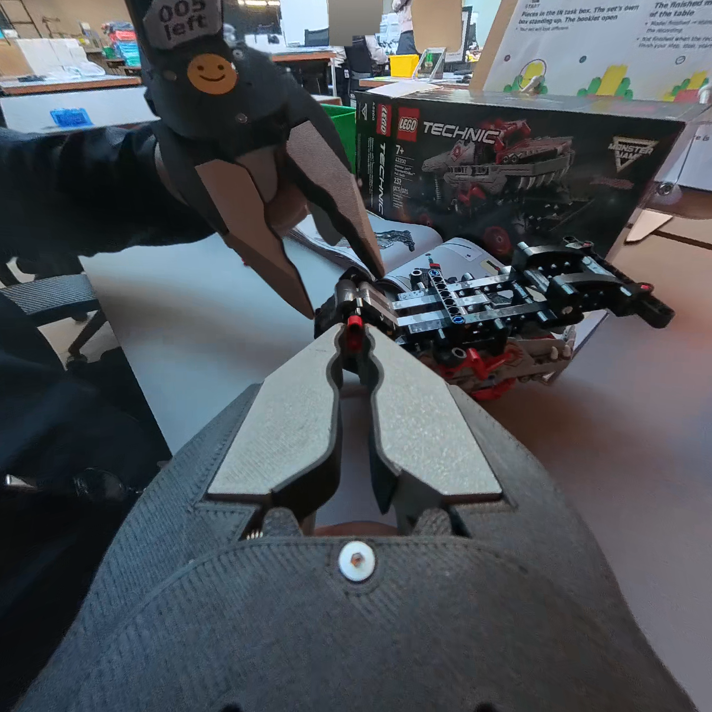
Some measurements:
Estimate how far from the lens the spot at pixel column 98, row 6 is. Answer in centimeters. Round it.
around 386 cm
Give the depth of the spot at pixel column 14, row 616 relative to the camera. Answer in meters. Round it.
around 0.15 m
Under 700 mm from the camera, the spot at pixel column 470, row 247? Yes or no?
yes
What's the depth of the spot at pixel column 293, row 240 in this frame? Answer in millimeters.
around 410 mm
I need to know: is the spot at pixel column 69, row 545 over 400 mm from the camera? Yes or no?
no
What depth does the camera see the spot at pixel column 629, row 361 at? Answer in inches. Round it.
around 9 in
